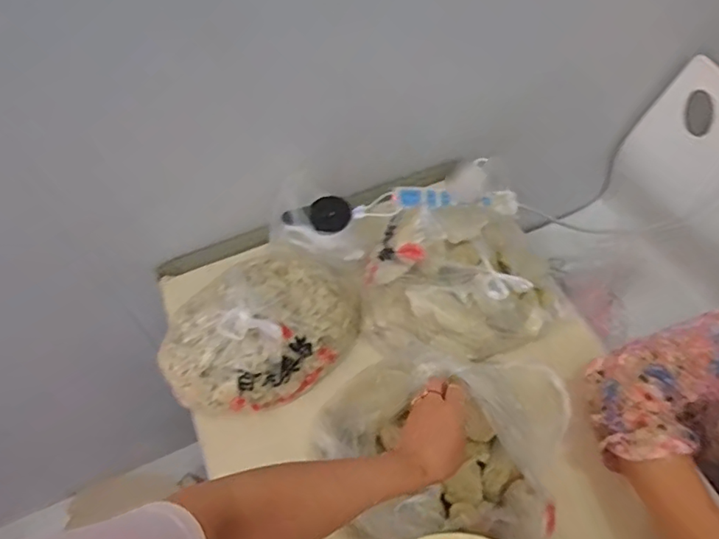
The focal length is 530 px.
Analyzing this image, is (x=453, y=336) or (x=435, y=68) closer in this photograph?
(x=453, y=336)

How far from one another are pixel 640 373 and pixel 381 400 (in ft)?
0.976

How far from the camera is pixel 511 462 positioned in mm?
619

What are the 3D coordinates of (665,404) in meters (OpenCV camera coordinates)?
(0.327, 0.144, 0.570)

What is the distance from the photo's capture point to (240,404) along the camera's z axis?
26.11 inches

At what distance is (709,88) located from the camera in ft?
3.207

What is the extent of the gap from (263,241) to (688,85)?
840mm

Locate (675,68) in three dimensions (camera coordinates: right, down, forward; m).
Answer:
(0.635, -0.404, 1.070)

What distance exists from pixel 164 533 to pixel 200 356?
35.4 cm

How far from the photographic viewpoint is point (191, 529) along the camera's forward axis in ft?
1.125

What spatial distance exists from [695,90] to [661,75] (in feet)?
0.324

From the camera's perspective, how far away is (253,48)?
0.675 m

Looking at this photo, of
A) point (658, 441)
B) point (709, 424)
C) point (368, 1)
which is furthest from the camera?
point (709, 424)

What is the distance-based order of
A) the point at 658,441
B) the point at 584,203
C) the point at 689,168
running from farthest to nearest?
1. the point at 584,203
2. the point at 689,168
3. the point at 658,441

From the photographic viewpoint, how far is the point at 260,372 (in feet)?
2.138

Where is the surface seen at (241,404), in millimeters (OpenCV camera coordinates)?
(-146, 168, 664)

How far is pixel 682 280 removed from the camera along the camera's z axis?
3.365 feet

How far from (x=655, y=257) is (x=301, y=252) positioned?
72.9 cm

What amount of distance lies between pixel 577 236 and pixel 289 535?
92.1 cm

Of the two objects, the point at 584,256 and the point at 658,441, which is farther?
the point at 584,256

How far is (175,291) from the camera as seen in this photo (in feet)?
2.786

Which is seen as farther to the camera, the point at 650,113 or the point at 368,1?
the point at 650,113

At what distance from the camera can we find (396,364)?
672 mm
